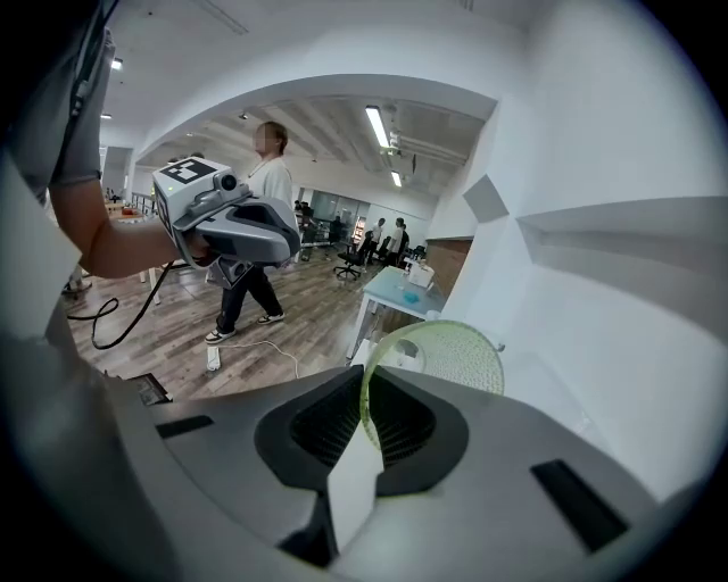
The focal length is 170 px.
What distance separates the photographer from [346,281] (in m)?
3.549

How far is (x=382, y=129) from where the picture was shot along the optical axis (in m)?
2.121

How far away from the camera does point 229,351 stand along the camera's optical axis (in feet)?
3.917

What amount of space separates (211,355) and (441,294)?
7.710 feet

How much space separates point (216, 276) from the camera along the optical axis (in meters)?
0.179

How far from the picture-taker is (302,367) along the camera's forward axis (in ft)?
4.444

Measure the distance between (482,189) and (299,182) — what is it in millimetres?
6054

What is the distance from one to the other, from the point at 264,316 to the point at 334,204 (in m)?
4.526

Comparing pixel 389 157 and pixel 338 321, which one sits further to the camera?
pixel 389 157

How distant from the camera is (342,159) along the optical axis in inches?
185.00

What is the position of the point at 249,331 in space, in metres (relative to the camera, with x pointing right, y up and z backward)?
(-1.148, -0.457, -1.495)

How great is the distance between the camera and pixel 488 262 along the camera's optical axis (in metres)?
0.667

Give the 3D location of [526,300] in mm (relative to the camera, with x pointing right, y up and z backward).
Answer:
(682, -65, -574)

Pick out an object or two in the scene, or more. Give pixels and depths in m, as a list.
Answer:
- person (240, 300): 1.301 m

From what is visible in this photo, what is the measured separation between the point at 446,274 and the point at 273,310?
2.121 metres

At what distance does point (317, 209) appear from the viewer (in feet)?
17.338

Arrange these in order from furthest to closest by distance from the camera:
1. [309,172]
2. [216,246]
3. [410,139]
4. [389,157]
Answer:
[309,172] → [389,157] → [410,139] → [216,246]

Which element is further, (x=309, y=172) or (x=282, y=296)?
(x=309, y=172)
